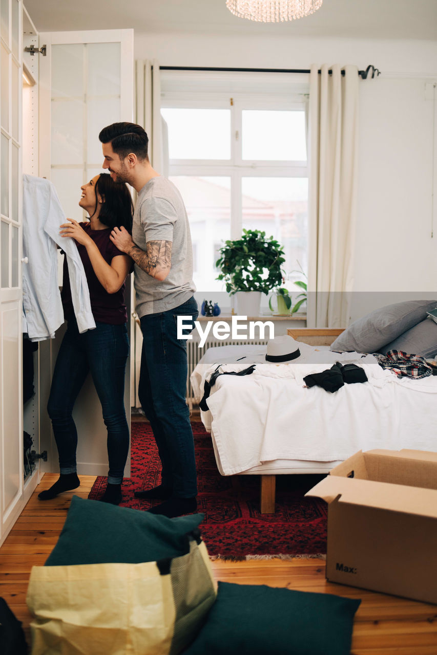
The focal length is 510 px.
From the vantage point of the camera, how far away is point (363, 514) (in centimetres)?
143

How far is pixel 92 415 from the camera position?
2.33m

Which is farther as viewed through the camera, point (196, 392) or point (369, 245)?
point (369, 245)

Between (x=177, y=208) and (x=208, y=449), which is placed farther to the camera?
(x=208, y=449)

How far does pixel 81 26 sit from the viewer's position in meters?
3.86

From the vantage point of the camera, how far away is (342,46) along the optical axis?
4.12 metres

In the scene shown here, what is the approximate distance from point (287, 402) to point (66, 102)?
1.74 metres

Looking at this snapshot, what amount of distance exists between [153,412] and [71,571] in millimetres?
976

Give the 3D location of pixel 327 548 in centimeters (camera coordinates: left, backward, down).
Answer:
(-33, -152, 66)

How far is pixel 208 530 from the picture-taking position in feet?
6.15

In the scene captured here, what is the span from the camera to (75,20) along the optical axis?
3.79 metres

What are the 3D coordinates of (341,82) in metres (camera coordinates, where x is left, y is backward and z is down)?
(-1.00, -4.11, -1.99)

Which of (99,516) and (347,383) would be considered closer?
(99,516)

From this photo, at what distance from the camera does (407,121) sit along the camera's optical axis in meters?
4.22

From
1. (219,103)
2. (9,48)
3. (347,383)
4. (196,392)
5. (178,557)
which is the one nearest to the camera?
(178,557)

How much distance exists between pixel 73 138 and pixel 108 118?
0.20 m

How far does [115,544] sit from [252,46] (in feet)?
13.1

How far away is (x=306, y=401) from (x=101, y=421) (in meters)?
0.94

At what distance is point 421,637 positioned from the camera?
1.28 m

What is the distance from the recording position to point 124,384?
2258 mm

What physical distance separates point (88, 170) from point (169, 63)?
6.90 ft

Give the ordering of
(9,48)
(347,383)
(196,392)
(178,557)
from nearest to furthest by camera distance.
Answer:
(178,557), (9,48), (347,383), (196,392)

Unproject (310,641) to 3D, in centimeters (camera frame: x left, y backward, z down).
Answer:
(-20, -112, 70)
